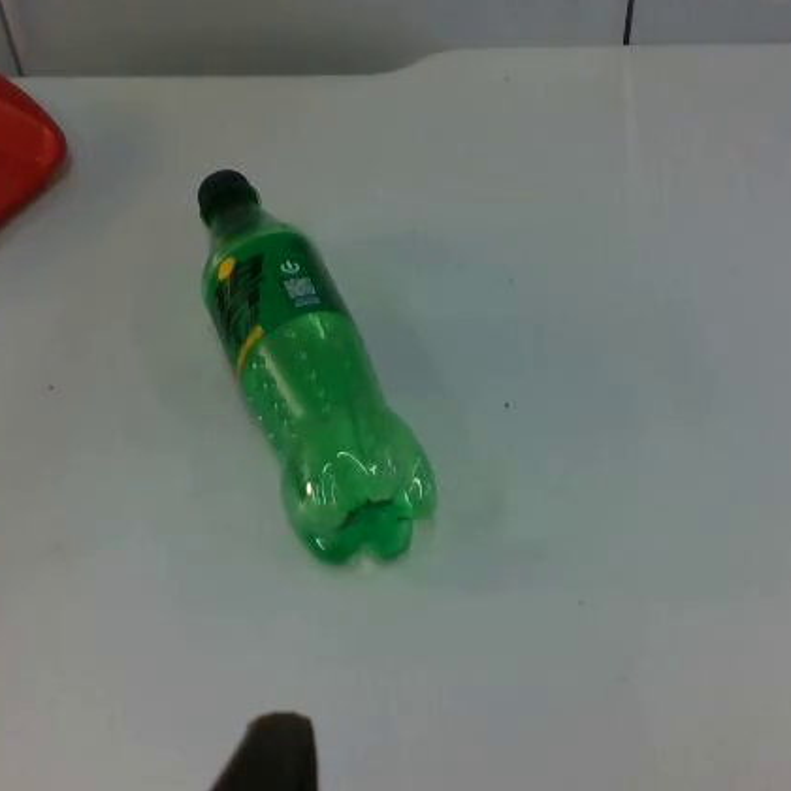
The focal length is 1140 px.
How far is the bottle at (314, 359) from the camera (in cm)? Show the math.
Real span ≈ 5.5 cm
Endpoints: (246, 394), (360, 337)
Span in the image = √((360 − 246)² + (394 − 337)²) = 127 px
Depth = focal length × real span / span in the image = 1140 × 5.5 / 127 = 49.4 cm
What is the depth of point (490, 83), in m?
0.698
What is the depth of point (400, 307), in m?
0.572
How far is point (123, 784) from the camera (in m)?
0.416
